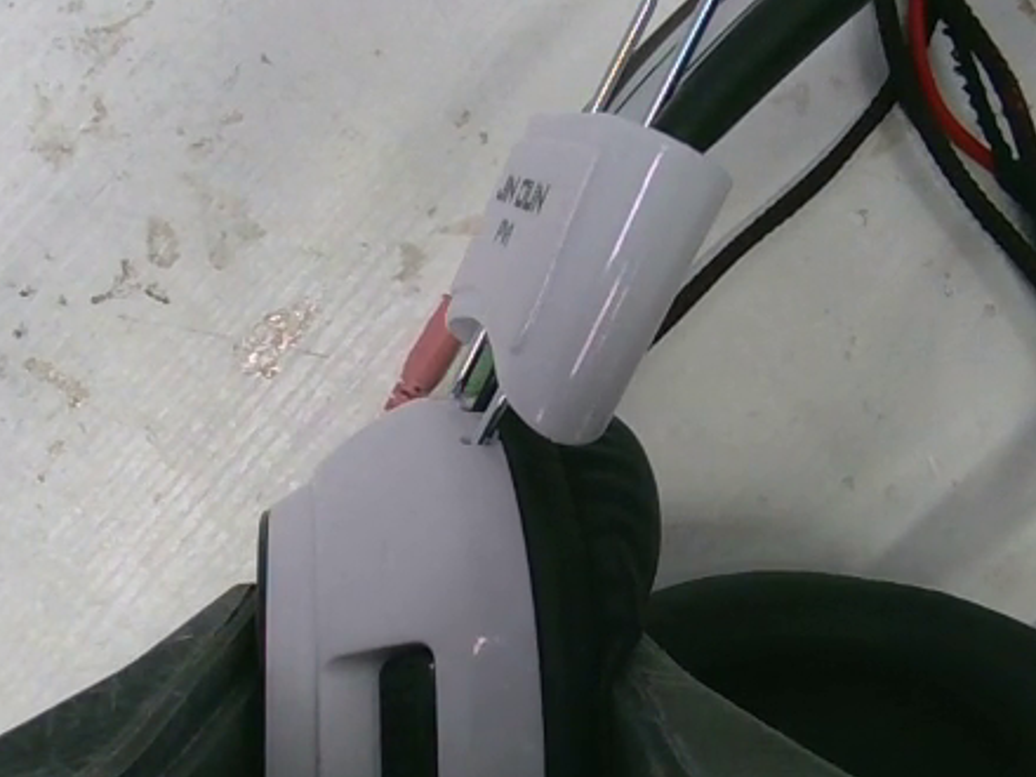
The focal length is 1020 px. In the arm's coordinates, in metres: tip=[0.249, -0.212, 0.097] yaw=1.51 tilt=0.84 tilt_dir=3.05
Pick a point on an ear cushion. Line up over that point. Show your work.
Ear cushion: pixel (587, 495)
Spot straight below the gripper: (425, 610)
Offset right in the picture ≈ 0.019 m
Offset up in the picture ≈ 0.019 m
Picture right, in the arm's axes = (cos(yaw), sin(yaw)) = (cos(1.51), sin(1.51)) = (0.061, 0.998)
Picture up, in the arm's axes = (-sin(yaw), cos(yaw)) = (-0.998, 0.061)
Move = offset right × picture right + offset up × picture up = 0.019 × (0.061, 0.998) + 0.019 × (-0.998, 0.061) = (-0.018, 0.020) m
Target = tip + move = (0.249, -0.212) + (-0.018, 0.020) = (0.231, -0.192) m
Length of the move = √((-0.018)² + 0.020²) = 0.027 m
Lined up to begin with (within 0.02 m)? 0.027 ≥ 0.02, so no
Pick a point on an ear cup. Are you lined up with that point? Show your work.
Ear cup: pixel (912, 683)
Spot straight below the gripper: (425, 610)
Offset right in the picture ≈ 0.086 m
Offset up in the picture ≈ -0.017 m
Picture right, in the arm's axes = (cos(yaw), sin(yaw)) = (cos(1.51), sin(1.51)) = (0.061, 0.998)
Picture up, in the arm's axes = (-sin(yaw), cos(yaw)) = (-0.998, 0.061)
Move = offset right × picture right + offset up × picture up = 0.086 × (0.061, 0.998) + (-0.017) × (-0.998, 0.061) = (0.022, 0.085) m
Target = tip + move = (0.249, -0.212) + (0.022, 0.085) = (0.271, -0.127) m
Length of the move = √(0.022² + 0.085²) = 0.088 m
Lined up (within 0.02 m)? 0.088 ≥ 0.02, so no
